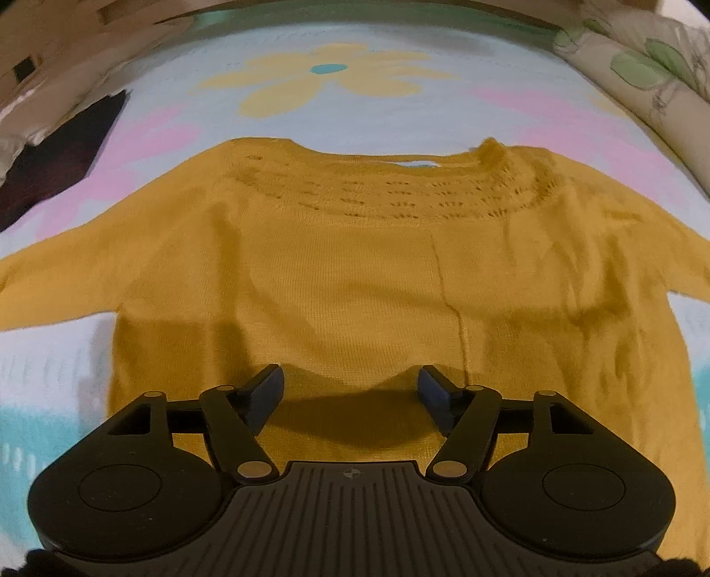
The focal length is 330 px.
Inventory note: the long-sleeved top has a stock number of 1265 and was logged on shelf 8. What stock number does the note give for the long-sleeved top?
1265

camera to pixel (140, 484) distance pls
[cm]
4.9 centimeters

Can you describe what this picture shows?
A mustard-yellow long-sleeved top is laid out on a flowered sheet, with a black gripper in the foreground.

Seen from the camera, which is farther off, pixel (316, 16) or the bed at pixel (510, 102)?
pixel (316, 16)

Compare the depth of pixel (280, 505) and the mustard sweater at pixel (355, 275); which is closer to the camera?
pixel (280, 505)

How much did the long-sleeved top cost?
The photo doesn't show a price, so I can't tell what it cost.

Estimate how far from the lens pixel (162, 164) is. [cm]
25.2 centimeters

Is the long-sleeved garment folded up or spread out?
Spread out

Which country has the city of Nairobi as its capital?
Nairobi is the capital of Kenya.

